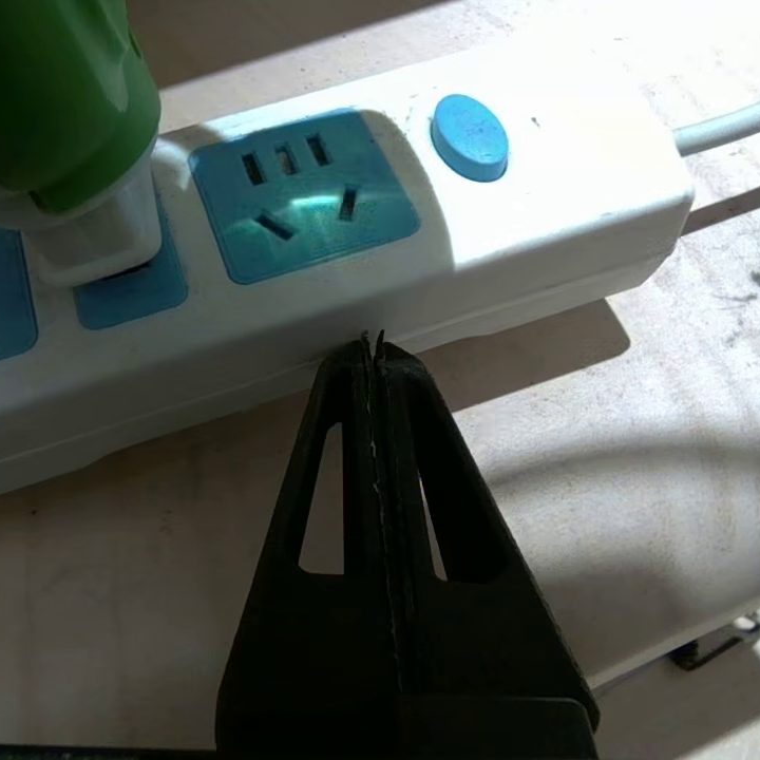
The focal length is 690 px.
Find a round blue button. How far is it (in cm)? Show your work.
Position in the image: (466, 130)
Endpoints: (437, 106), (503, 172)
Span in the image = sqrt((503 - 437)^2 + (172 - 106)^2) = 93 px
Actual span: about 2.1 cm
Depth = focal length * actual span / span in the image = 690 * 2.1 / 93 = 15.6 cm
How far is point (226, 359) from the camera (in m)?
0.137
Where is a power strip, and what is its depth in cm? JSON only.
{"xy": [339, 241], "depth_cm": 13.9}
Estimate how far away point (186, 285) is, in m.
0.136
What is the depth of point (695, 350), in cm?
18.8
